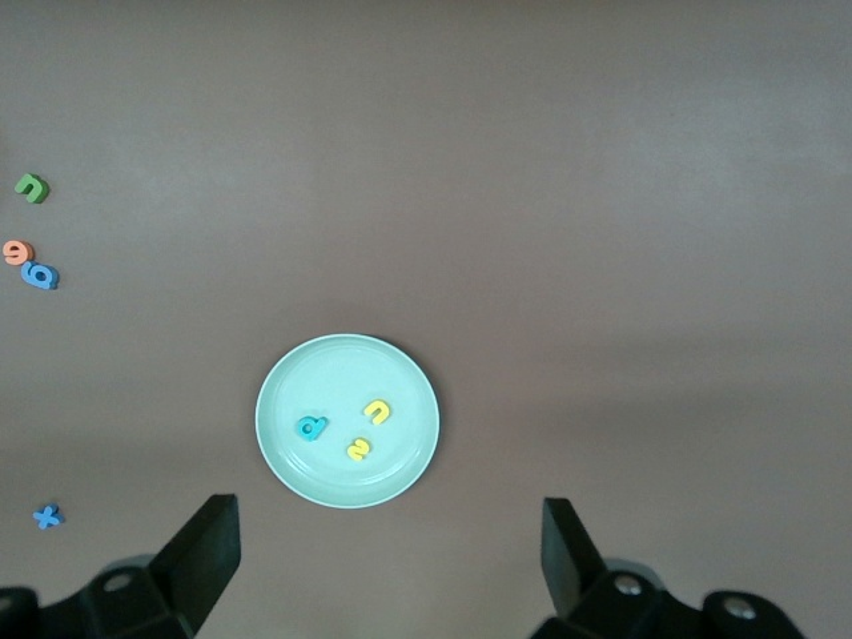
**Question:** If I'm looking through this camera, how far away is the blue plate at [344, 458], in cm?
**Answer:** 58.4 cm

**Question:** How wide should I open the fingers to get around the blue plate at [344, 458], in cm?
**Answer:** 19.8 cm

